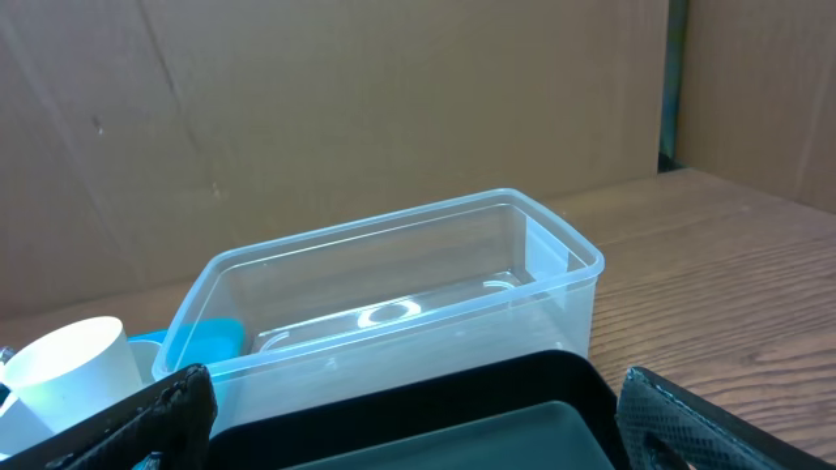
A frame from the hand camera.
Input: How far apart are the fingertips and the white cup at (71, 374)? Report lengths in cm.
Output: ~31.5 centimetres
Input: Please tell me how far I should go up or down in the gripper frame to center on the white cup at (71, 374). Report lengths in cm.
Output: 13.9 centimetres down
